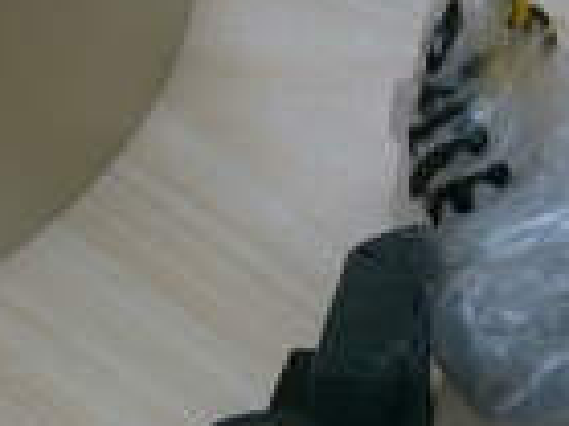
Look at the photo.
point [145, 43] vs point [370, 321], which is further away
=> Point [145, 43]
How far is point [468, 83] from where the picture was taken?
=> 0.105m
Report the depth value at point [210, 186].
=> 0.152m
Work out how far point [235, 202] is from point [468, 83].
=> 0.056m
